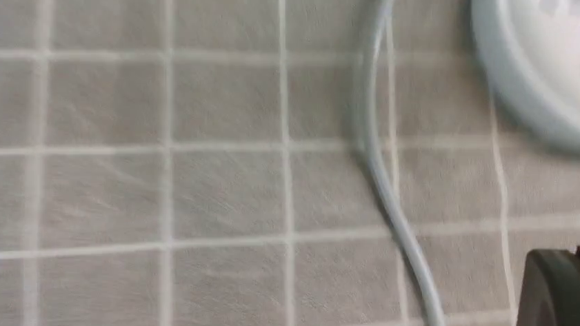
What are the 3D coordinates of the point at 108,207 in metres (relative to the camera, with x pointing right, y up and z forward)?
(-0.072, -0.018, 0.258)

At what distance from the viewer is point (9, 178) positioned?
0.835 ft

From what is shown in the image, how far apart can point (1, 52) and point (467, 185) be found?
0.205 meters

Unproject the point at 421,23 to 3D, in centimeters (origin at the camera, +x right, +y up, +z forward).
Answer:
(6.2, 6.7, 29.0)

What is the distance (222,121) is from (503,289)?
14.5 centimetres

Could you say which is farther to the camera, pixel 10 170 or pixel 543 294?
pixel 10 170

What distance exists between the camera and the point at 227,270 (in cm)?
26.0

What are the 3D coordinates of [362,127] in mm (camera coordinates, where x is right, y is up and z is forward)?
(32, 16, 276)

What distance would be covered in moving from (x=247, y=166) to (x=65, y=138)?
0.073m

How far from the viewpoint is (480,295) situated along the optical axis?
0.894ft

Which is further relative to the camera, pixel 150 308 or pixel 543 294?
pixel 150 308

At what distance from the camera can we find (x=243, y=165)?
267mm

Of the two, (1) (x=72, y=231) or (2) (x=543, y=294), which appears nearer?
(2) (x=543, y=294)

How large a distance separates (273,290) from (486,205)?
0.337 ft

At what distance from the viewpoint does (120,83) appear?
265 mm

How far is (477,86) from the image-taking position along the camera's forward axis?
0.286 meters

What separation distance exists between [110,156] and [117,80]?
0.032m

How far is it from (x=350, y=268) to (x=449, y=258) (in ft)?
0.147

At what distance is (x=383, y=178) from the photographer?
27.1 cm

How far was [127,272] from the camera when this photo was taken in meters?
0.256

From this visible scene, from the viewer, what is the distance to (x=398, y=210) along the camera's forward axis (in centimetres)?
26.9
